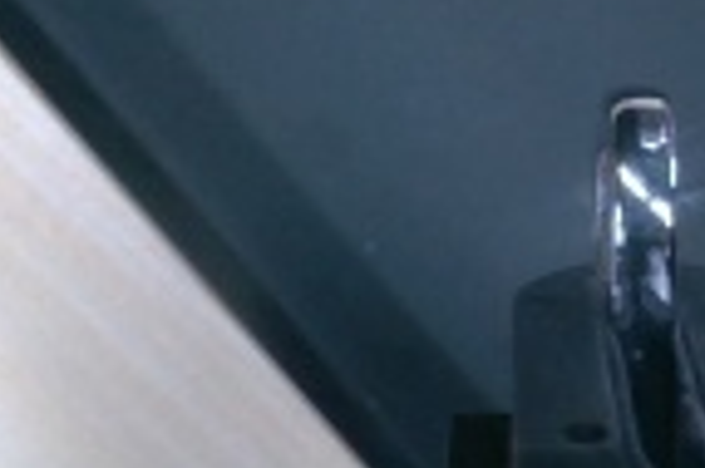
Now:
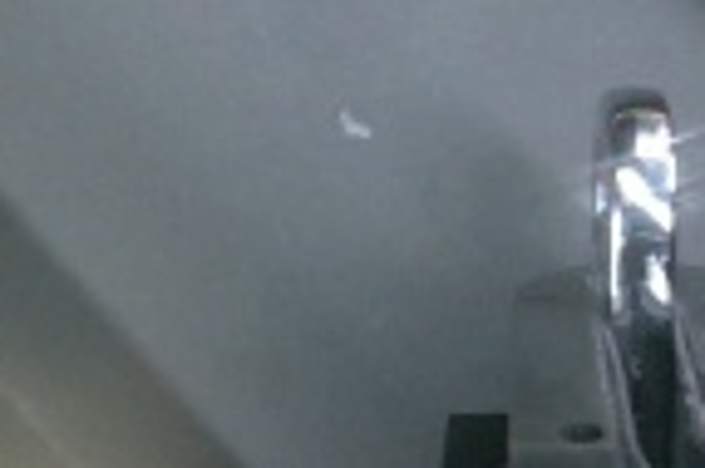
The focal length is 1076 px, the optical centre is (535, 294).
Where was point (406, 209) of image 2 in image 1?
[437, 25]
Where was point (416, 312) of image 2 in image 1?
[442, 99]
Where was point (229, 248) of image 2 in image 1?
[311, 51]
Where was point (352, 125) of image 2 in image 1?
out of view
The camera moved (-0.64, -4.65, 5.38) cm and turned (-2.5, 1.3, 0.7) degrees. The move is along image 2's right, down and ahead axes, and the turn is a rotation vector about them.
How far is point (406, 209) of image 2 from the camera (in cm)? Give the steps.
In image 1: (437, 25)
Lens distortion: small
Corrected for the turn = (437, 25) rotated by (2.5, -1.3, -0.7) degrees = (407, -25)
Disparity in y = -25 - 209 = -234 px
Pixels from centre = -25 - 294 = -319 px
Depth = (focal length * move down - pixels from centre * move ahead) / disparity = (1076 * (-4.65) - (-319) * 5.38) / (-234) = (-5003.4 - (-1716.22)) / (-234) = -3287.18 / (-234) = 14.0 cm
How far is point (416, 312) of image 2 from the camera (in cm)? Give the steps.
In image 1: (442, 99)
Lens distortion: small
Corrected for the turn = (442, 99) rotated by (2.5, -1.3, -0.7) degrees = (414, 51)
Disparity in y = 51 - 312 = -261 px
Pixels from centre = 51 - 294 = -243 px
Depth = (focal length * move down - pixels from centre * move ahead) / disparity = (1076 * (-4.65) - (-243) * 5.38) / (-261) = (-5003.4 - (-1307.34)) / (-261) = -3696.06 / (-261) = 14.2 cm
